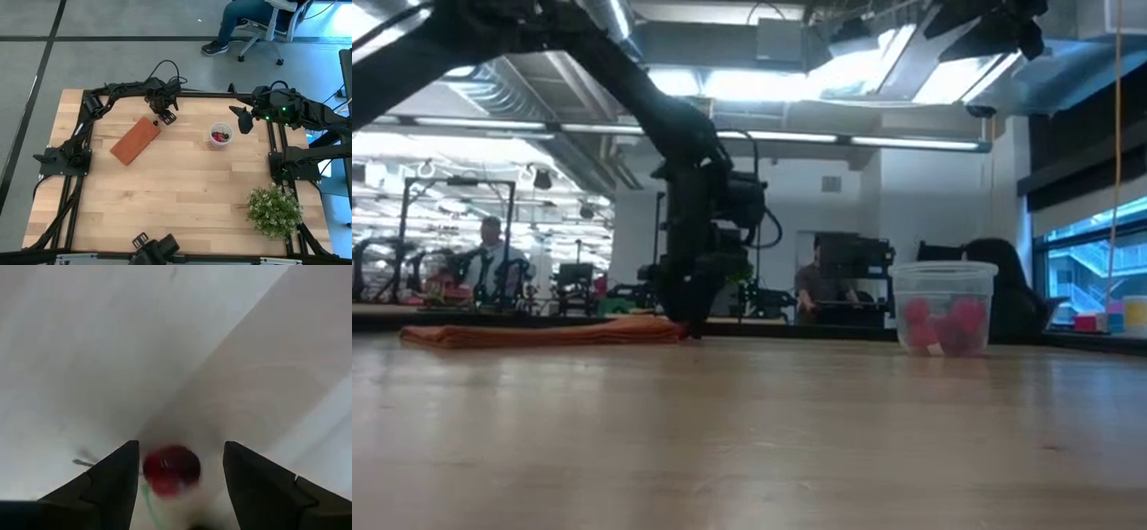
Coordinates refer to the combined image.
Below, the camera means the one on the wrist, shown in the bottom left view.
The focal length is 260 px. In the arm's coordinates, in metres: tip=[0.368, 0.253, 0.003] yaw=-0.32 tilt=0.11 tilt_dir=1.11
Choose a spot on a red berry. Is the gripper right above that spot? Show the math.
Red berry: pixel (171, 469)
Going straight down, the gripper lands at: (175, 436)
Gap right in the image ≈ -0.002 m
Gap up in the image ≈ -0.015 m
Image right, in the arm's axes = (cos(yaw), sin(yaw)) = (cos(-0.32), sin(-0.32)) = (0.949, -0.315)
Image up, in the arm's axes = (-sin(yaw), cos(yaw)) = (0.315, 0.949)
Move = gap right · image right + gap up · image up = -0.002 · (0.949, -0.315) + (-0.015) · (0.315, 0.949) = (-0.007, -0.014) m
Goal = tip + move = (0.368, 0.253) + (-0.007, -0.014) = (0.361, 0.239) m
Distance to move = √((-0.007)² + (-0.014)²) = 0.016 m
Lined up (within 0.02 m)? 0.016 < 0.02, so yes
